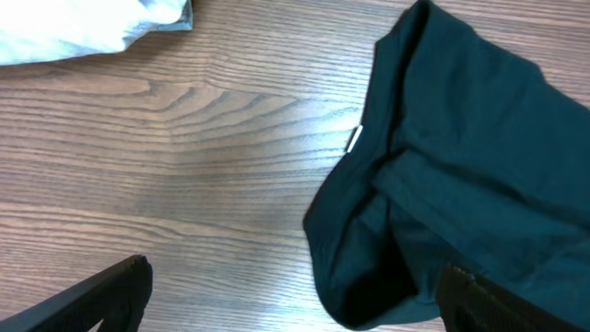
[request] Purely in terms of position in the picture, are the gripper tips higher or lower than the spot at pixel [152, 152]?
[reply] Lower
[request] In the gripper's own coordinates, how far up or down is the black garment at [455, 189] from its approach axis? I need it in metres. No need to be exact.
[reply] 0.07 metres down
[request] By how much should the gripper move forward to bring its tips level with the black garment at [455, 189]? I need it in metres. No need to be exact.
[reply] About 0.17 metres
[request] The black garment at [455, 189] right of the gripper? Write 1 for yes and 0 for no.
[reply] 1
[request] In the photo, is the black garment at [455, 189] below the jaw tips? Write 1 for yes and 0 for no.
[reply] 0
